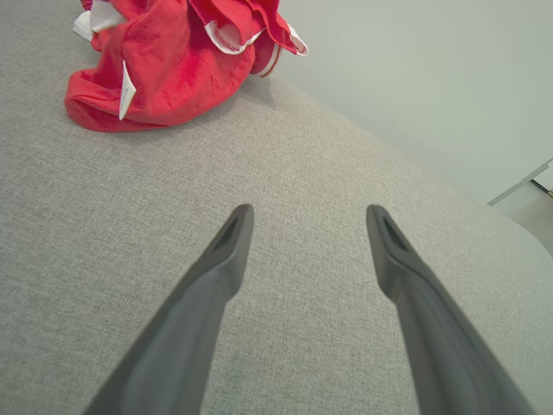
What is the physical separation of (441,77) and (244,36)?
1.992 feet

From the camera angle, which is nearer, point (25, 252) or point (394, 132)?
point (25, 252)

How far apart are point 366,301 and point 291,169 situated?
0.13 m

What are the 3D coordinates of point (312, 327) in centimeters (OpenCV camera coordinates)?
(2.5, 8.3, 19.5)

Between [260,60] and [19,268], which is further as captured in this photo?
[260,60]

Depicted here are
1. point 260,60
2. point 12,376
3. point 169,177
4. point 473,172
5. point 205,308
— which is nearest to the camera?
point 205,308

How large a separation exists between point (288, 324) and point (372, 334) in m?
0.07

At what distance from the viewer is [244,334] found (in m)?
0.18

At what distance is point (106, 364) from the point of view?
14.5 centimetres

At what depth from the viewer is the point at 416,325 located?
2.51 inches

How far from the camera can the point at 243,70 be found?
0.830ft

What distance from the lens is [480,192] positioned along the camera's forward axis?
2.703ft

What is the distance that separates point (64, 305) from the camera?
14.9cm

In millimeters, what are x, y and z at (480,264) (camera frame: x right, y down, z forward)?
(259, 73, 334)

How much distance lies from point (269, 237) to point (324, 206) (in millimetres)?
71

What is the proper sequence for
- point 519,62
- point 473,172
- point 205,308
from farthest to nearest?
point 473,172 > point 519,62 > point 205,308

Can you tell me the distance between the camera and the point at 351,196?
0.29 metres

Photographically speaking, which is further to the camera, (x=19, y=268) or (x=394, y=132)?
(x=394, y=132)

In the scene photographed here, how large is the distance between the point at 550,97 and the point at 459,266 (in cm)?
64.5

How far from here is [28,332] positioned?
13.9cm

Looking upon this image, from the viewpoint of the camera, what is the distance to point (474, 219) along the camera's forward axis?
421 millimetres

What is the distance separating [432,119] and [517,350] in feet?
1.94

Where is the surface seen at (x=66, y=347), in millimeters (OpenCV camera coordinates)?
(-102, 68, 142)
